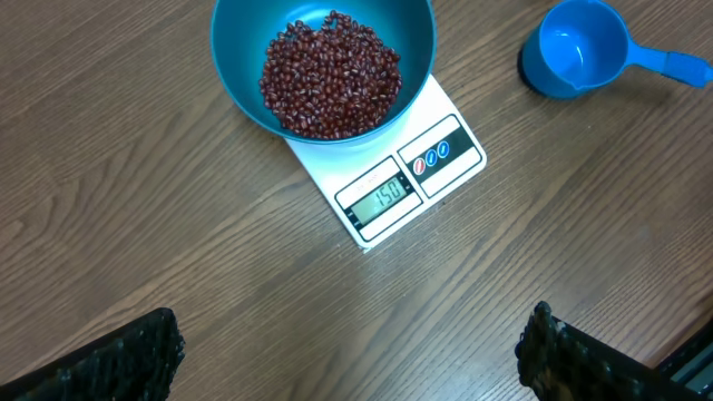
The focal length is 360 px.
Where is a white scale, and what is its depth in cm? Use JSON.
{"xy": [384, 176], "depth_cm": 34.4}
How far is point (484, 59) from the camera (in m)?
0.381
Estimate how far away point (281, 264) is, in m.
0.354
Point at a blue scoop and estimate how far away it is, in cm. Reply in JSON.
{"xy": [580, 50], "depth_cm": 37.6}
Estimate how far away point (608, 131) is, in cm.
37.9
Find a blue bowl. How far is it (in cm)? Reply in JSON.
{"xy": [248, 20], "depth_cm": 30.3}
